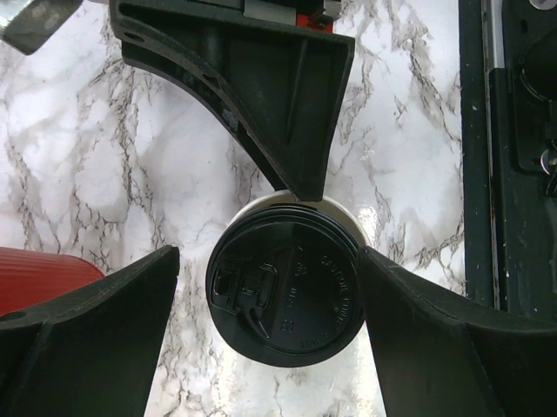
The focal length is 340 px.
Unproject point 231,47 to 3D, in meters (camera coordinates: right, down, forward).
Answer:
(-0.021, -0.071, 0.145)

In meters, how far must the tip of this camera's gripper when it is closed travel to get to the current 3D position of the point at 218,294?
0.040

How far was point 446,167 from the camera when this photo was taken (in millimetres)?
319

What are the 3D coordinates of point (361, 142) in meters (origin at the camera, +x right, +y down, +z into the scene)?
(0.076, -0.066, 0.322)

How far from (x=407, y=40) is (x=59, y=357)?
0.387 m

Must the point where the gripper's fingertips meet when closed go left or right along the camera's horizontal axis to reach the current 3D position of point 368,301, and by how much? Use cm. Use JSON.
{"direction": "right", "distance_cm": 4.1}

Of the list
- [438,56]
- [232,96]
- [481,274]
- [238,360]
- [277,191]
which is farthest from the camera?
[438,56]

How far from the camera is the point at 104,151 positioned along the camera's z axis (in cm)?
31.4

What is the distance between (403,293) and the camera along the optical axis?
95 millimetres

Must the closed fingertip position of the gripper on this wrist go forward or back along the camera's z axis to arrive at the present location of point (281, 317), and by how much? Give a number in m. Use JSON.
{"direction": "forward", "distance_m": 0.019}

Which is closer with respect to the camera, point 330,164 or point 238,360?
point 238,360

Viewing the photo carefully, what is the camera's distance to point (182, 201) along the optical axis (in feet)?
1.003

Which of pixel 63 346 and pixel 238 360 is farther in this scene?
pixel 238 360

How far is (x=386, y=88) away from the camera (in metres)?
0.334

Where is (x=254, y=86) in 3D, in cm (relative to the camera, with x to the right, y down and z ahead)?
(-1.2, -5.7, 15.3)

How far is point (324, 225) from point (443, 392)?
10.1 centimetres

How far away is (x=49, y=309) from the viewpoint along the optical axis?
0.263ft

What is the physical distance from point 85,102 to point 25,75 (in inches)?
2.64

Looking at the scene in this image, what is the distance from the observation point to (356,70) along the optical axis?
1.107 feet

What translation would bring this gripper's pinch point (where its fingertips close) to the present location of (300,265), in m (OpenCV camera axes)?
(0.016, 0.007, 0.018)

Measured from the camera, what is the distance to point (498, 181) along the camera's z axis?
1.055ft

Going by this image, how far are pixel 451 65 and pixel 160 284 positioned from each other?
0.352m

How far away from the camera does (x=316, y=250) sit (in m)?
0.165

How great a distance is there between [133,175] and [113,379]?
247mm

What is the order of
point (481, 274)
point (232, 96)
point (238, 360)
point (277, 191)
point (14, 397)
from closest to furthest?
point (14, 397) → point (232, 96) → point (277, 191) → point (238, 360) → point (481, 274)

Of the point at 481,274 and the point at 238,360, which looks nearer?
the point at 238,360

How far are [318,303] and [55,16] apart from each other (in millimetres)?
187
